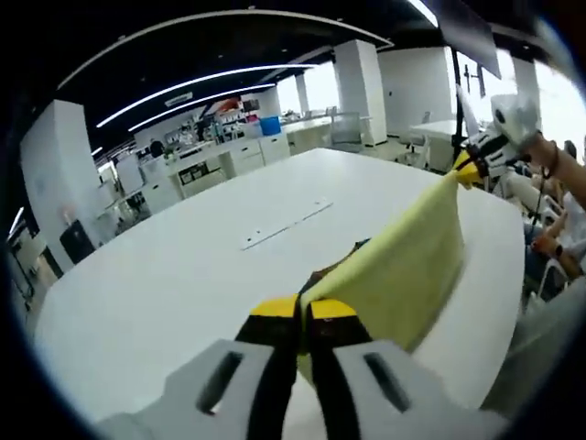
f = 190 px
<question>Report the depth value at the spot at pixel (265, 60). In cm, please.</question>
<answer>395.5 centimetres</answer>
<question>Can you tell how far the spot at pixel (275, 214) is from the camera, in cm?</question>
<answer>58.2 centimetres</answer>
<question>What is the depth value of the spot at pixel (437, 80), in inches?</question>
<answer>101.6 inches</answer>
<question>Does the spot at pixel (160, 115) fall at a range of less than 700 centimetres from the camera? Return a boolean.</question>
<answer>true</answer>
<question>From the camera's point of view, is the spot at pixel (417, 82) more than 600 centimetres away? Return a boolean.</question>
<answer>false</answer>
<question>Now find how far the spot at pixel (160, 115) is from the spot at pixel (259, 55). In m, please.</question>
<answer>3.513 metres</answer>
